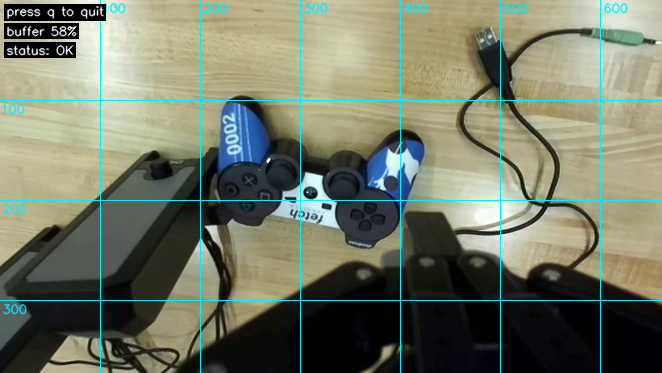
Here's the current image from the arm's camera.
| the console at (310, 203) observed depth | 12.7 inches |
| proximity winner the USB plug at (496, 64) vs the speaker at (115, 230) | the speaker |
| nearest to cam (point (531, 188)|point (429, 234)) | point (429, 234) |
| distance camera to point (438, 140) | 13.4 inches |
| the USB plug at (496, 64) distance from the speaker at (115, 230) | 10.5 inches |
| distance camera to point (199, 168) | 12.7 inches |
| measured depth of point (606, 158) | 13.1 inches |
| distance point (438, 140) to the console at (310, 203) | 4.4 inches |
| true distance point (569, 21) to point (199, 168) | 11.1 inches |
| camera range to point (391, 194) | 12.2 inches |
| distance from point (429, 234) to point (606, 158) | 10.4 inches |
